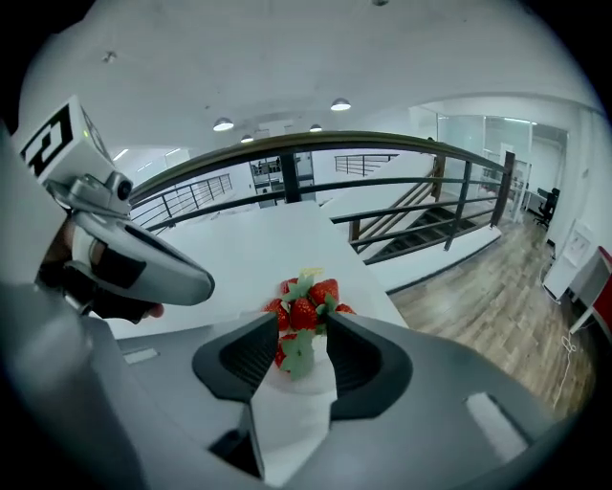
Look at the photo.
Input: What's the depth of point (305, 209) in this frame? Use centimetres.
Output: 46.4 centimetres
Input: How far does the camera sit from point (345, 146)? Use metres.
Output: 0.554 metres
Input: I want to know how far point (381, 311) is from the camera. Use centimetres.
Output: 14.8 centimetres
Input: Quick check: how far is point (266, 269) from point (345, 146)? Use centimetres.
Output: 61.3 centimetres
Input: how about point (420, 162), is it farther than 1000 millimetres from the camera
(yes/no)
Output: yes
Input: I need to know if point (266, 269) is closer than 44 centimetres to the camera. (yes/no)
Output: yes
